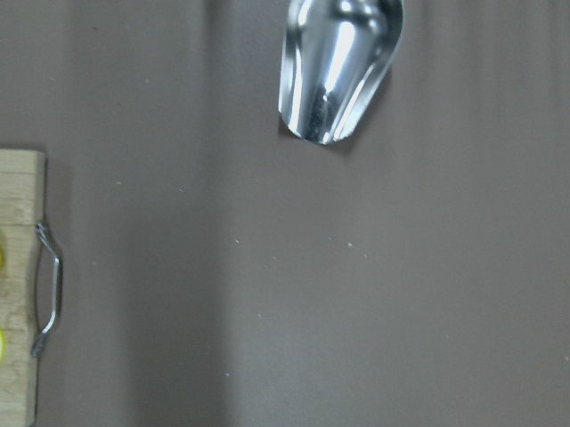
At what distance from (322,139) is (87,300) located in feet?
0.824

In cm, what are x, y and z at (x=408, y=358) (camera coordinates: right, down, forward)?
(10.9, 13.0, 36.6)

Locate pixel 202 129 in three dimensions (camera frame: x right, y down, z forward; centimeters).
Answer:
(-7.5, -7.5, 37.0)

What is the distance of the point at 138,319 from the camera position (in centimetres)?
36.3

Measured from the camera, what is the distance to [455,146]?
373mm

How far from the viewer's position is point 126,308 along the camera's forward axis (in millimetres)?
364

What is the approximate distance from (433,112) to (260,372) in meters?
0.280

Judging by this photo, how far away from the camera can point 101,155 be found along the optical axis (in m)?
0.368

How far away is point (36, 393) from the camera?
35.9 cm

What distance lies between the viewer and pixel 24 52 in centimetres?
37.1

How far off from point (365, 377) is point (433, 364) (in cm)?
6.2

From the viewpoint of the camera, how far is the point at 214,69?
1.222ft

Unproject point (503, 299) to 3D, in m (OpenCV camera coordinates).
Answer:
(0.195, 0.078, 0.370)

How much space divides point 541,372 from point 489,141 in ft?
0.698

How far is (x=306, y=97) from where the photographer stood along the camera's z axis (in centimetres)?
35.0

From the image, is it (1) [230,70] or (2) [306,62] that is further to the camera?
(1) [230,70]

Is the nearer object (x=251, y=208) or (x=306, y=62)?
(x=306, y=62)

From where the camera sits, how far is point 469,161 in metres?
0.373

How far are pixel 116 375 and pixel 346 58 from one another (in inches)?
13.36

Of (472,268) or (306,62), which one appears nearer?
(306,62)

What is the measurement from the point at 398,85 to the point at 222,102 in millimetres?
161
